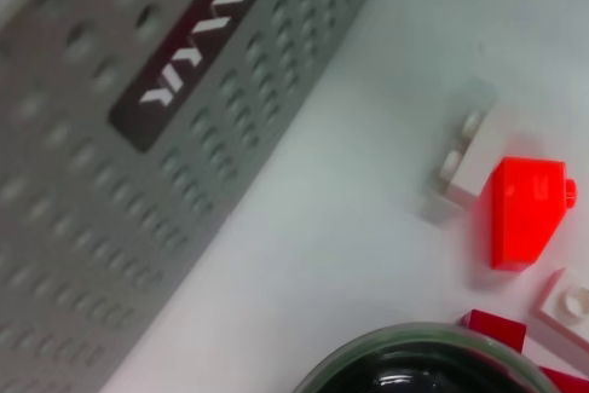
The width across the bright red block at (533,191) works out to 0.020 meters.
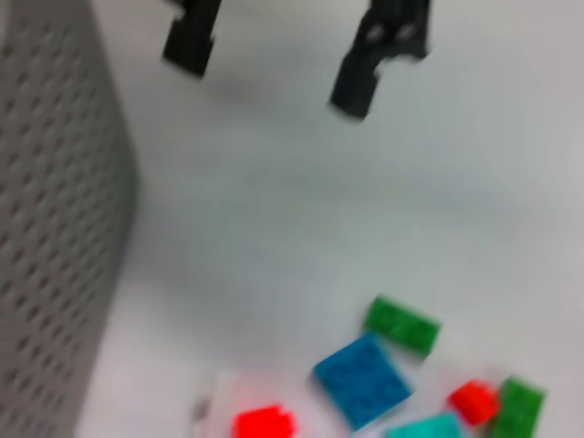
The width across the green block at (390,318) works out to 0.016 meters.
